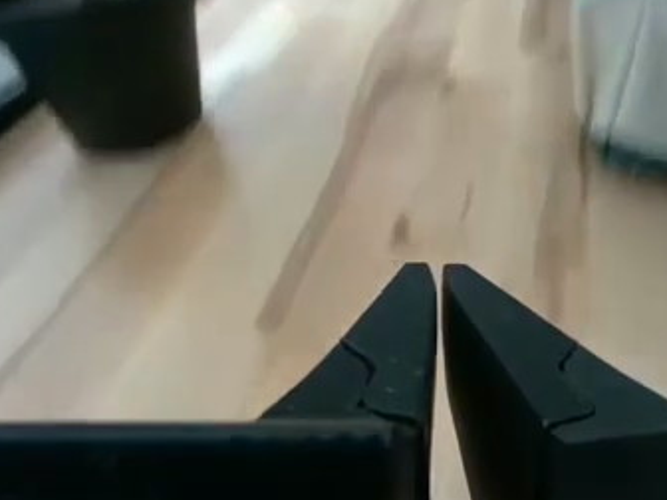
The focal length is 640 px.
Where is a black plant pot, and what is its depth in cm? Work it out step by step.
Pixel: (106, 50)
Edge pixels: (20, 68), (195, 33)
Size in the image = √((195 - 20)² + (68 - 33)²) = 178 px
Physical size ≈ 10.1 cm
Distance = focal length · physical size / size in the image = 640 · 10.1 / 178 = 36.3 cm
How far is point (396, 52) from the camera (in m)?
0.510
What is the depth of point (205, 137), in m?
0.433
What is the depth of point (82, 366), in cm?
28.8
